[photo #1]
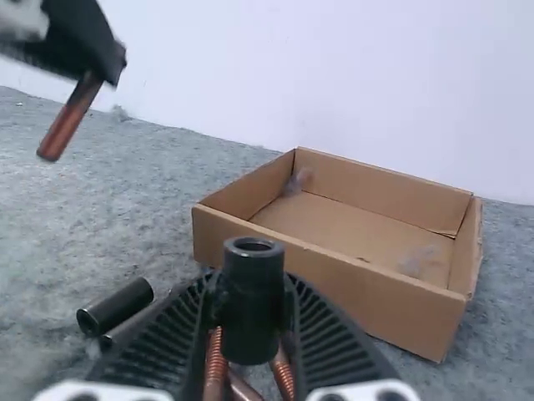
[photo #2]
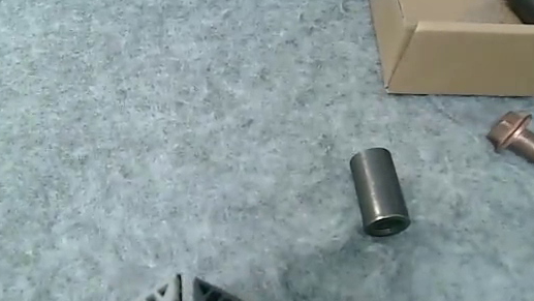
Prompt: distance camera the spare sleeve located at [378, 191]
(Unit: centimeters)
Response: Depth: 17.4 cm.

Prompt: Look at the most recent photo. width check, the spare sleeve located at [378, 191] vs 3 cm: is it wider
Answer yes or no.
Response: No.

